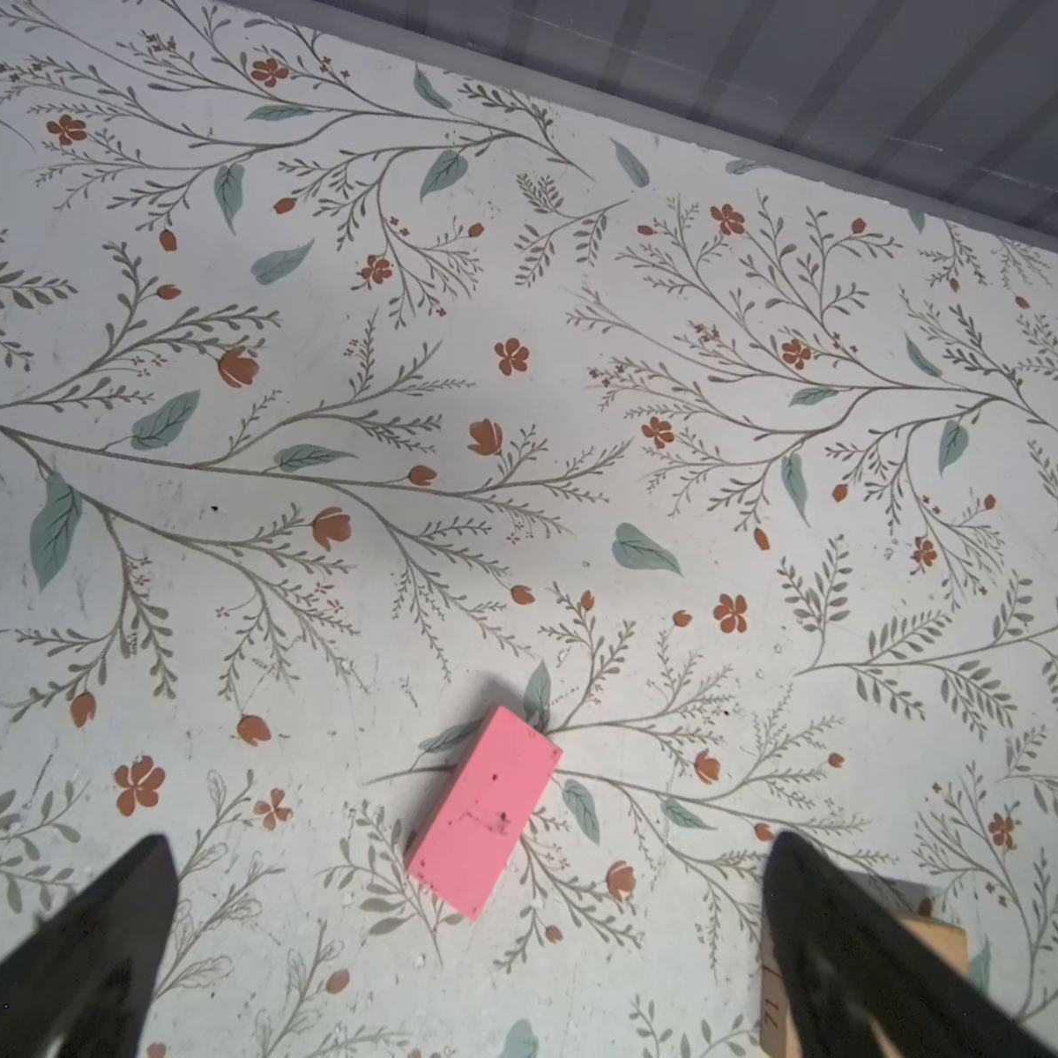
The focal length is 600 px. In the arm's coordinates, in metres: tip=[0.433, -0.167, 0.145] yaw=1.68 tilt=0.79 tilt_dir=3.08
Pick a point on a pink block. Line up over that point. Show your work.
Pink block: at (459, 857)
Where the gripper would land: (402, 795)
Offset right in the image ≈ 0.018 m
Offset up in the image ≈ -0.017 m
Image right, in the arm's axes = (cos(yaw), sin(yaw)) = (cos(1.68), sin(1.68)) = (-0.109, 0.994)
Image up, in the arm's axes = (-sin(yaw), cos(yaw)) = (-0.994, -0.109)
Move = offset right × image right + offset up × image up = 0.018 × (-0.109, 0.994) + (-0.017) × (-0.994, -0.109) = (0.015, 0.020) m
Goal = tip + move = (0.433, -0.167) + (0.015, 0.020) = (0.448, -0.147) m
Length of the move = √(0.015² + 0.020²) = 0.025 m
Lined up before moving (within 0.02 m)? 0.025 ≥ 0.02, so no
